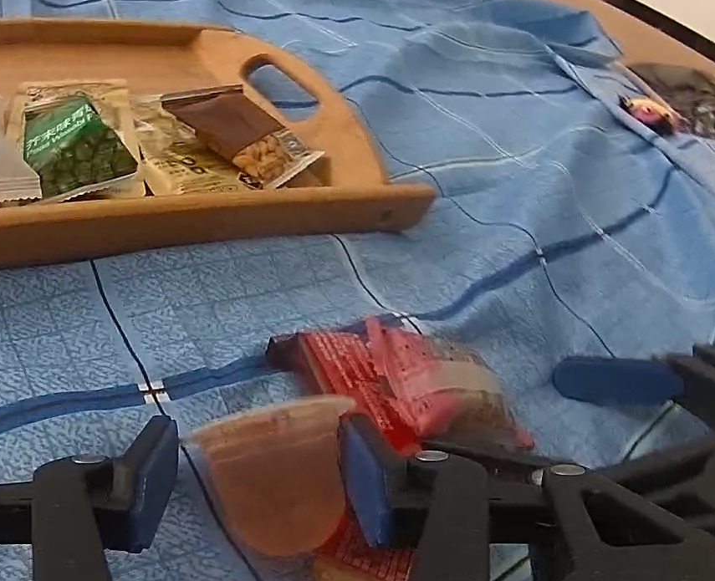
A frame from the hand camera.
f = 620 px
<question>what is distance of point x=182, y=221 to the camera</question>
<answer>23.2 cm.</answer>
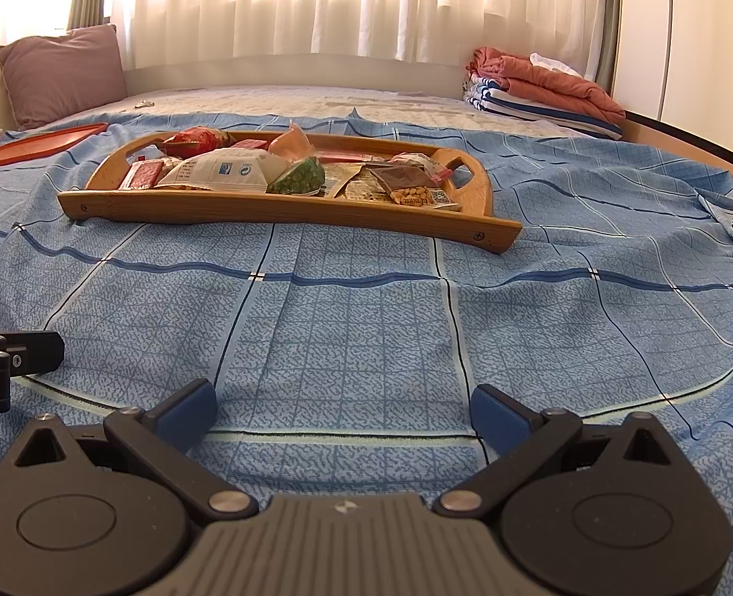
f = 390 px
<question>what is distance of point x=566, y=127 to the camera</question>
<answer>114.4 cm.</answer>
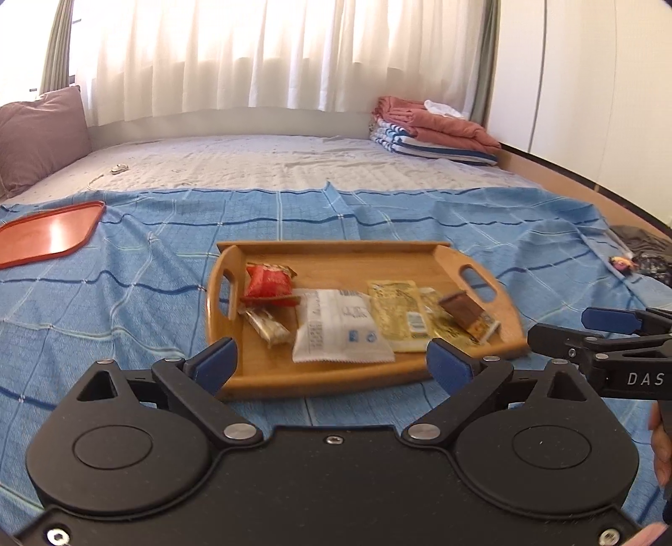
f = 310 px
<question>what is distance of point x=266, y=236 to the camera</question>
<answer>50.0 cm.</answer>
